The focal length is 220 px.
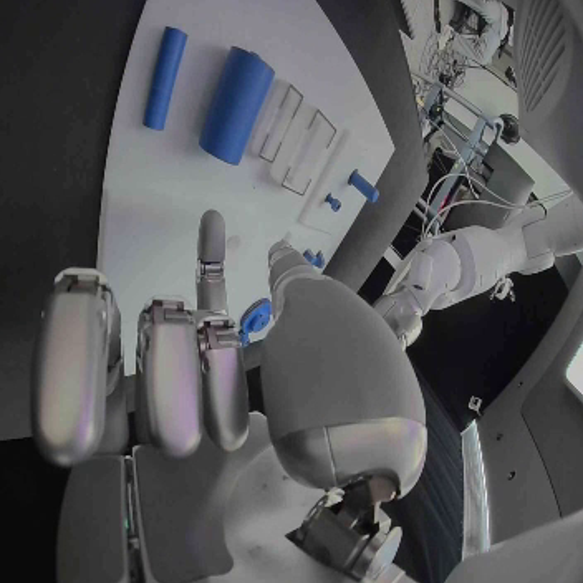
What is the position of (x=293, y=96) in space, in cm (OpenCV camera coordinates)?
(0.8, -13.0, 16.1)

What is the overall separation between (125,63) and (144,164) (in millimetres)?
58

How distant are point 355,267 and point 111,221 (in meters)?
0.544

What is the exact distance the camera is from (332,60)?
0.563 feet

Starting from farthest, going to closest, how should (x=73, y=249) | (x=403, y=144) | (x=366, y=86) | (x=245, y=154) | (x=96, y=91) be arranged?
(x=403, y=144) > (x=366, y=86) > (x=245, y=154) > (x=73, y=249) > (x=96, y=91)

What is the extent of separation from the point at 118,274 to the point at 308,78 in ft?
0.724

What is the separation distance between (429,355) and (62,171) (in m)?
2.947

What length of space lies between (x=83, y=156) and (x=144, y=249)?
81 mm

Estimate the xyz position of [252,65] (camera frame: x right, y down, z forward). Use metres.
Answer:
(-0.018, -0.110, 0.107)

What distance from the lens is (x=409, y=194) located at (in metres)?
0.569

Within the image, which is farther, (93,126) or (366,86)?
(366,86)

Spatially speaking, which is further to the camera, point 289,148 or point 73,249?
point 289,148

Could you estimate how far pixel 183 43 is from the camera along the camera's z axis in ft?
0.274

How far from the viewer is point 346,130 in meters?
0.244

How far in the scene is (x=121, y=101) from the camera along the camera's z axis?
8.7 cm

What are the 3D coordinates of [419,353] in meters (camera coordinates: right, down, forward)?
(1.527, 0.573, 2.412)

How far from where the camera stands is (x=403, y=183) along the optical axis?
48.1cm

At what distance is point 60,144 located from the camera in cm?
7.3

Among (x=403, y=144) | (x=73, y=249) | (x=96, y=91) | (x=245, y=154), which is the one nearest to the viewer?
(x=96, y=91)

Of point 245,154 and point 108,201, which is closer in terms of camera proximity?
point 108,201

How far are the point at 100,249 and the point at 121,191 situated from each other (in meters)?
0.043

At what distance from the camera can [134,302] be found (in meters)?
0.177

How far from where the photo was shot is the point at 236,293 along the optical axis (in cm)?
29.3
